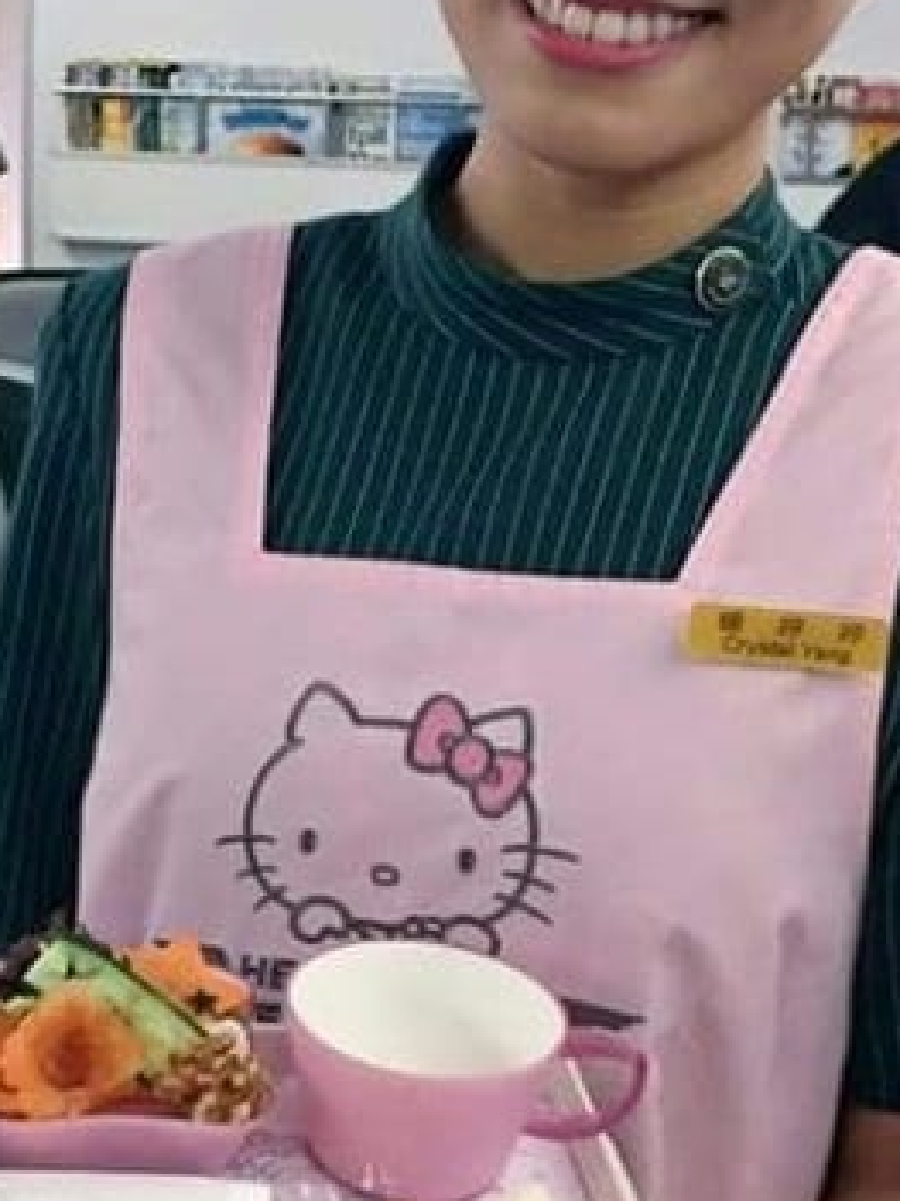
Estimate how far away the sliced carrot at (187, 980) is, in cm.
80.6
